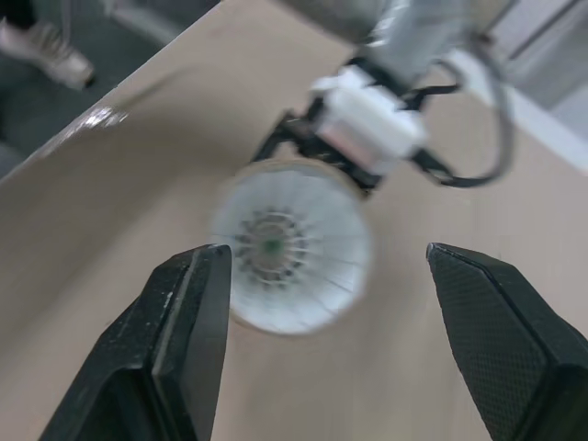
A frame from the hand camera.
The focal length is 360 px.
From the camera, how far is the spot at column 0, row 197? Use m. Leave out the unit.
0.224

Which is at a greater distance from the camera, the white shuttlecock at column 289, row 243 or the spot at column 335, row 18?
spot at column 335, row 18

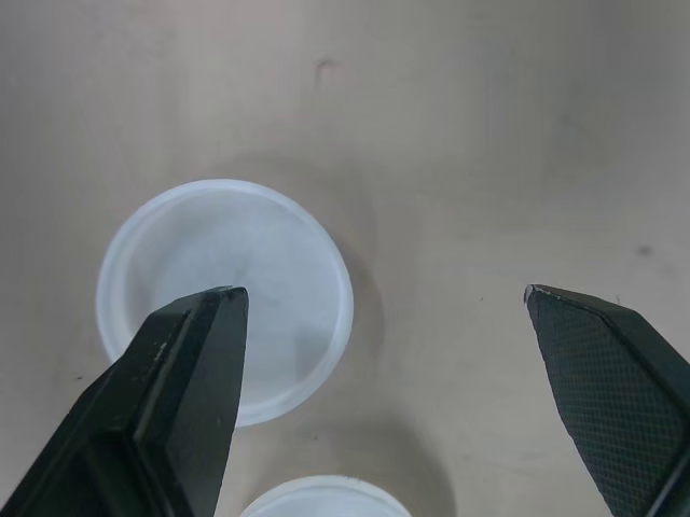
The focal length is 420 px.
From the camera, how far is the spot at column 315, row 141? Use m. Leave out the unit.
0.121

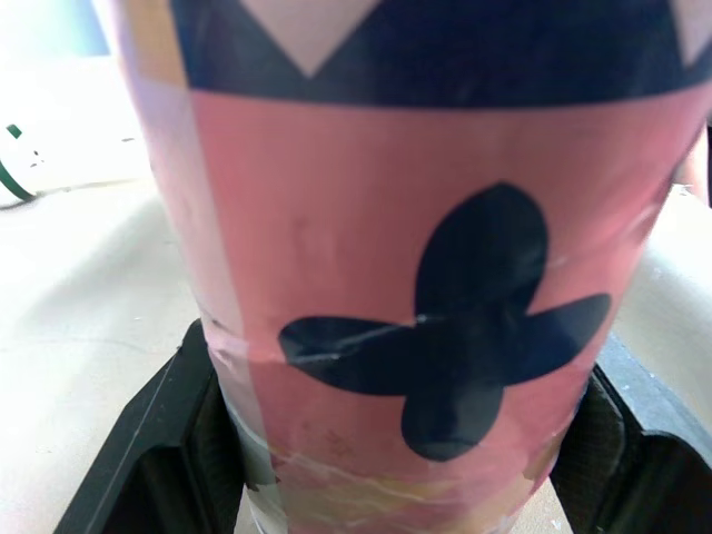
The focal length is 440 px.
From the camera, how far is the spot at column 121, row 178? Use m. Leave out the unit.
0.251

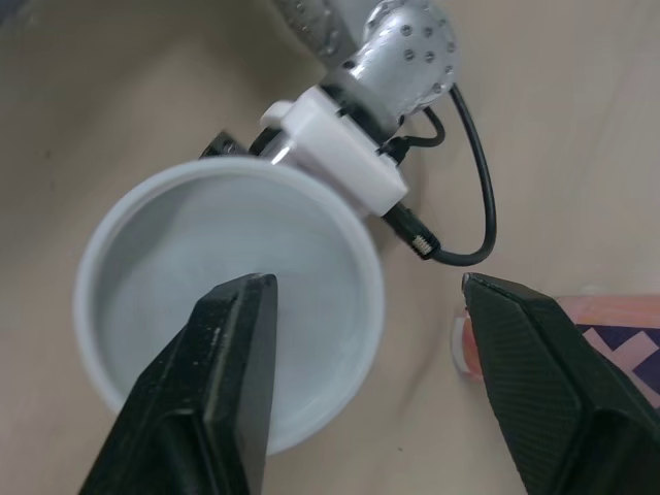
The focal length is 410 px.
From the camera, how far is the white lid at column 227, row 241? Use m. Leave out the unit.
0.104

